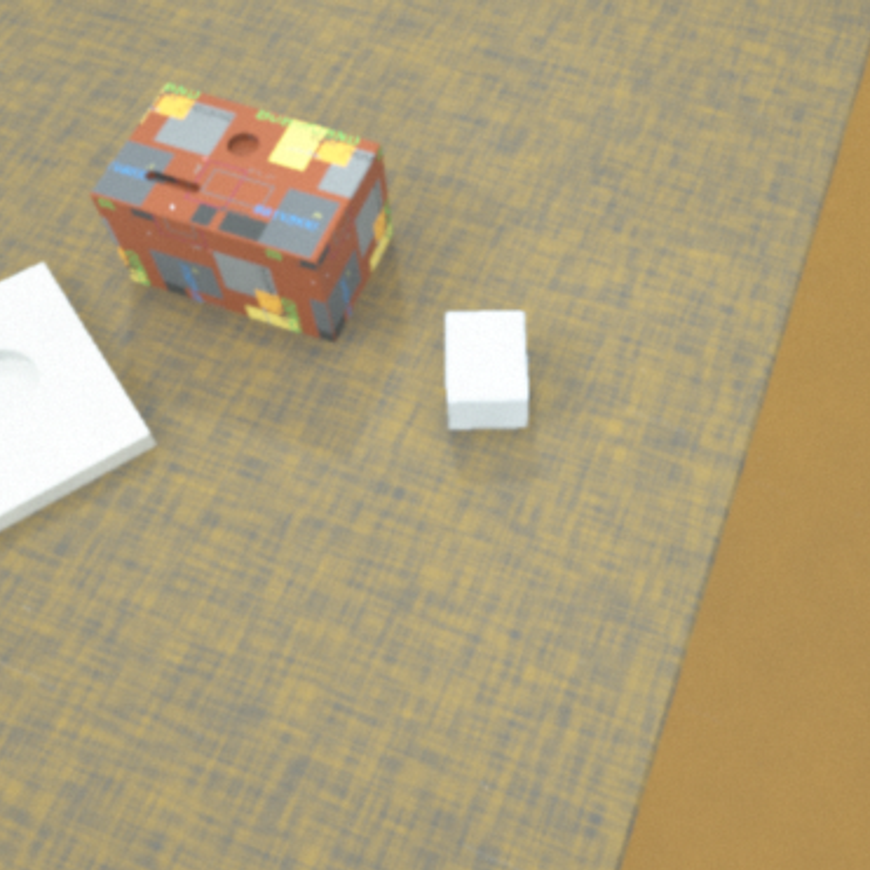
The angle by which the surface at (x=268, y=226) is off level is 0°.
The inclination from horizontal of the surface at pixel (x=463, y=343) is 1°.
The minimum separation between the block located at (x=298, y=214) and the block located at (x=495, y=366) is 40 millimeters.
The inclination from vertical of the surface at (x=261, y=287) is 0°.
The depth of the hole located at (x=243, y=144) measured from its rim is 4 millimeters.
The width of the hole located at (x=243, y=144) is 11 millimeters.
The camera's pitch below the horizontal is 62°.
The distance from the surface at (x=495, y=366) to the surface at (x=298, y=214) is 85 millimeters.
